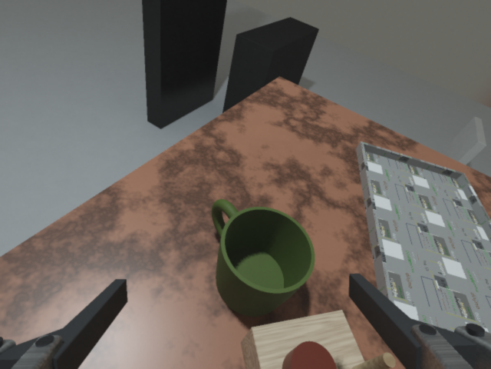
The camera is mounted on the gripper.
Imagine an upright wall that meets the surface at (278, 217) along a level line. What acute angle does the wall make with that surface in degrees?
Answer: 3°.
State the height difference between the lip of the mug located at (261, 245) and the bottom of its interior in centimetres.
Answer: 5.4 centimeters.
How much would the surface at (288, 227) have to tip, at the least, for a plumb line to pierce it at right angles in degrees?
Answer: 88°.
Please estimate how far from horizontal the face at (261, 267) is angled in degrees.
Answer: 0°.
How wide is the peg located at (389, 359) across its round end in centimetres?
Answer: 0.7 centimeters.
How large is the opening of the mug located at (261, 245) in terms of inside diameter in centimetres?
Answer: 6.7 centimeters.
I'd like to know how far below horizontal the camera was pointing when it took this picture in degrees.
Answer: 45°.
